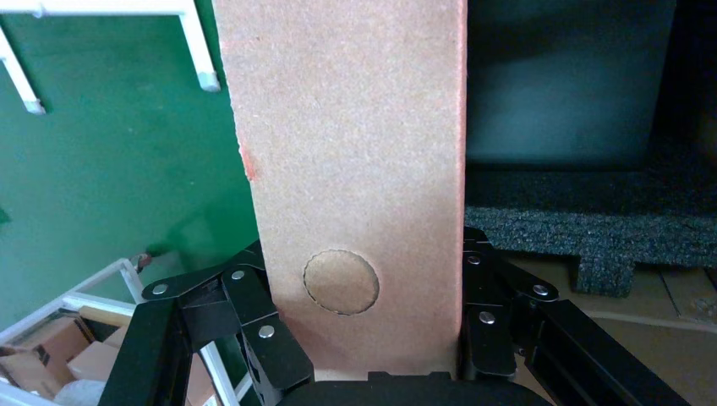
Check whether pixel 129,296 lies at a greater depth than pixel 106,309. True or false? true
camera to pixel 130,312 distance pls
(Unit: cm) Approximately 99.8 centimeters.
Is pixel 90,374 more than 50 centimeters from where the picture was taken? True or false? true
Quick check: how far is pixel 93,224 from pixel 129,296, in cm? Roughly 32.2 centimeters in a straight line.
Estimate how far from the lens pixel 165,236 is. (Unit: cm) Roughly 123.3 centimeters from the viewpoint.
